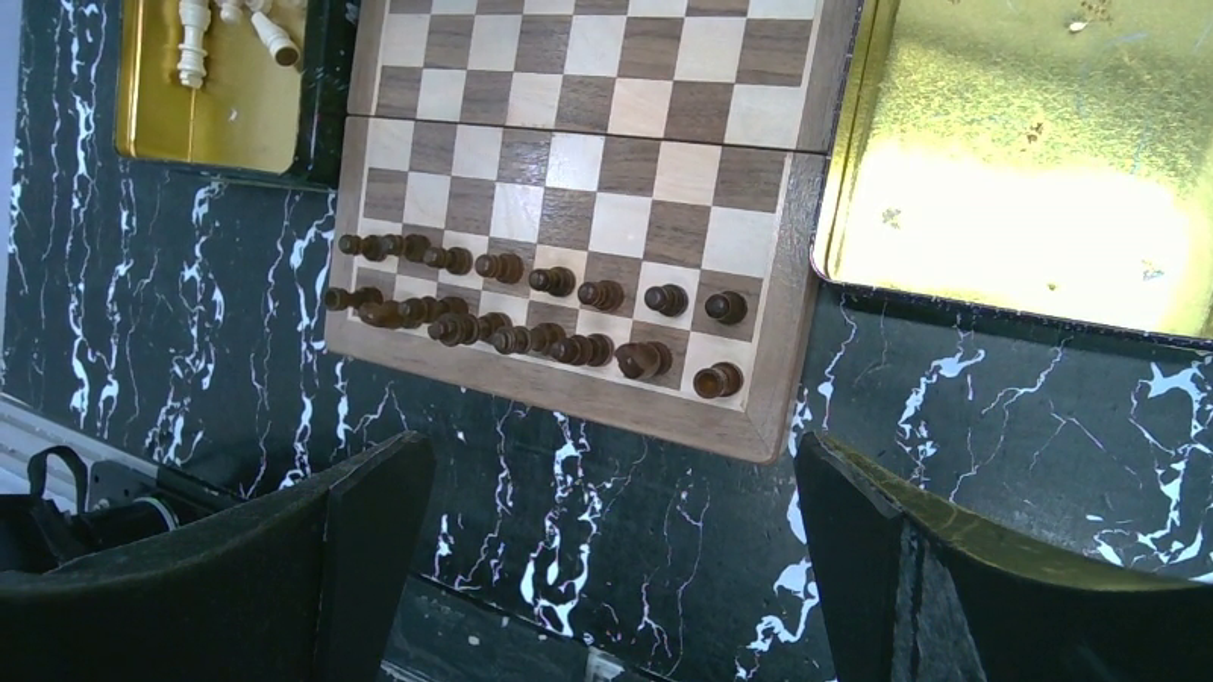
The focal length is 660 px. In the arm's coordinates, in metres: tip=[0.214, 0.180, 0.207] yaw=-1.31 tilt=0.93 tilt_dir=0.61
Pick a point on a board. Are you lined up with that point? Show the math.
Board: pixel (645, 211)
Spot straight below the gripper: (773, 401)
Error right in the picture ≈ -0.062 m
Error up in the picture ≈ 0.092 m
Picture right, in the arm's axes = (cos(yaw), sin(yaw)) = (cos(-1.31), sin(-1.31)) = (0.258, -0.966)
Picture up, in the arm's axes = (-sin(yaw), cos(yaw)) = (0.966, 0.258)
Move = error right × picture right + error up × picture up = -0.062 × (0.258, -0.966) + 0.092 × (0.966, 0.258) = (0.073, 0.084) m
Goal = tip + move = (0.214, 0.180) + (0.073, 0.084) = (0.287, 0.264) m
Length of the move = √(0.073² + 0.084²) = 0.111 m
Lined up (within 0.02 m)? 0.111 ≥ 0.02, so no
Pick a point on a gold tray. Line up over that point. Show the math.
Gold tray: pixel (1056, 185)
Spot straight below the gripper: (773, 401)
Error right in the picture ≈ 0.116 m
Error up in the picture ≈ 0.092 m
Picture right, in the arm's axes = (cos(yaw), sin(yaw)) = (cos(-1.31), sin(-1.31)) = (0.258, -0.966)
Picture up, in the arm's axes = (-sin(yaw), cos(yaw)) = (0.966, 0.258)
Move = error right × picture right + error up × picture up = 0.116 × (0.258, -0.966) + 0.092 × (0.966, 0.258) = (0.119, -0.088) m
Goal = tip + move = (0.214, 0.180) + (0.119, -0.088) = (0.333, 0.092) m
Length of the move = √(0.119² + (-0.088)²) = 0.148 m
Lined up before the move (within 0.02 m)? 0.148 ≥ 0.02, so no
